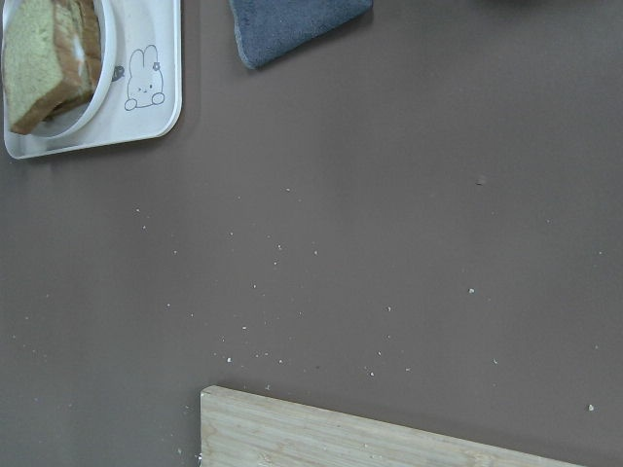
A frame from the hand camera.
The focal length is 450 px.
Work out how far pixel [54, 37] is from the camera's viewpoint. [centimeters] Format: JSON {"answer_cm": 48.2}
Check whether pixel [72, 375] lies at a greater depth than pixel [264, 136]. Format: JSON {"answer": true}
Please estimate how far pixel [264, 136] lies from pixel [51, 390]. [centimeters] Format: JSON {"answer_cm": 42.7}
In this photo, does pixel [398, 263] lie less than 70 centimeters from the point the shot was taken from? Format: JSON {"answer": true}
Find the distance between pixel [52, 298] and the camera. [centimeters] Format: JSON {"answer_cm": 55.6}
